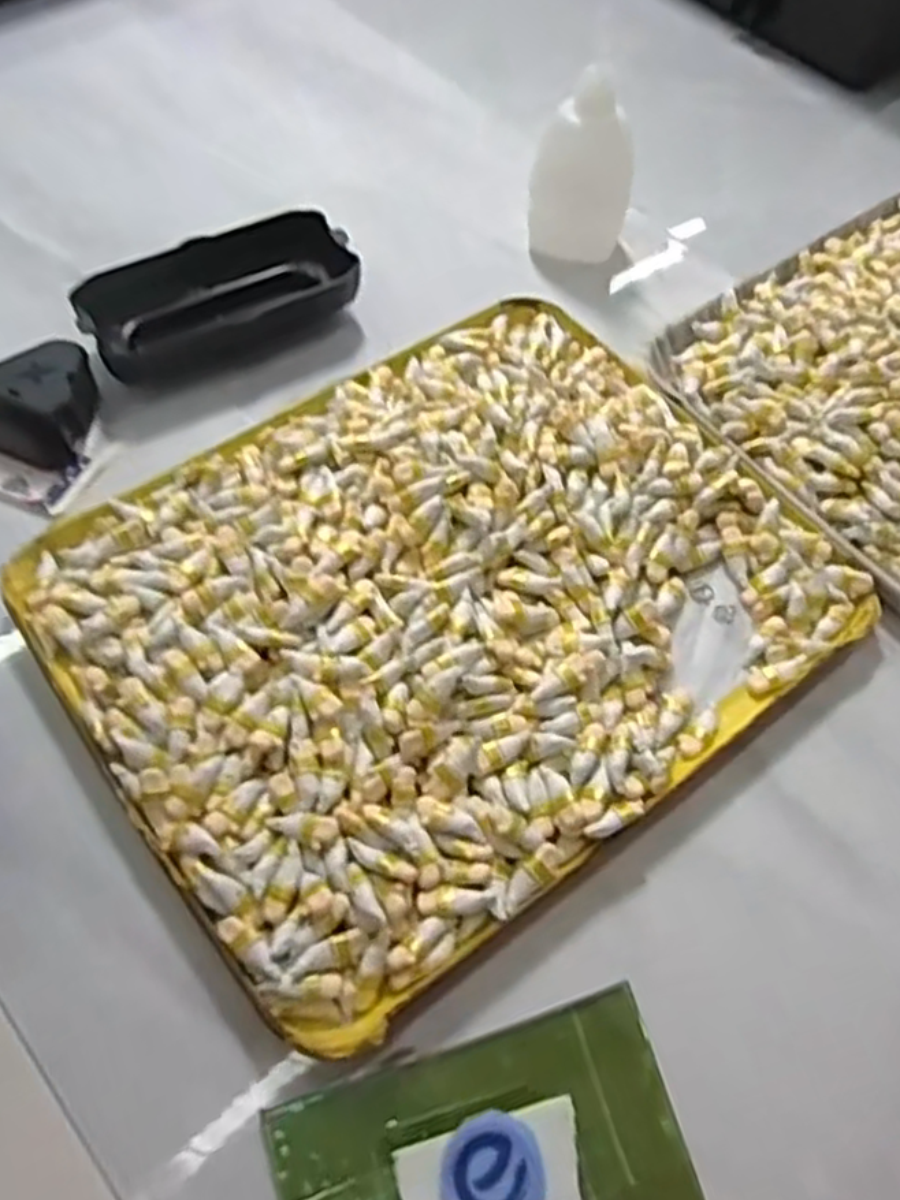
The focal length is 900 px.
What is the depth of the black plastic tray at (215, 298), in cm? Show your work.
Endpoints: (97, 353), (358, 255)
Actual span ≈ 11.8 cm
Apparent span = sqrt((358 - 97)^2 + (353 - 255)^2) = 279 px
Depth = focal length * actual span / apparent span = 900 * 11.8 / 279 = 38.1 cm
